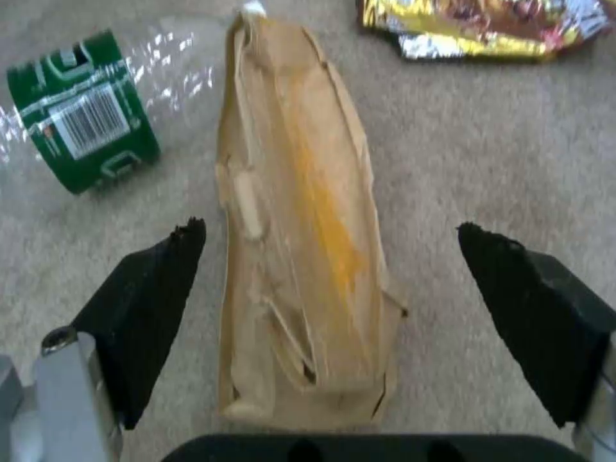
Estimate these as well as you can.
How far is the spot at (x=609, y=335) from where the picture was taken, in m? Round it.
0.07 m from the camera.
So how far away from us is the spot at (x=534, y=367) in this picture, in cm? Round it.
I'd estimate 9 cm.
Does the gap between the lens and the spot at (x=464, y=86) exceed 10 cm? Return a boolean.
True
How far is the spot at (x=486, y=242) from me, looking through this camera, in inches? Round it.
4 in or so.
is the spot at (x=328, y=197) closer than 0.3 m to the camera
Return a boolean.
True
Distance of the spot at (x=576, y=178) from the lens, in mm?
Roughly 205 mm.
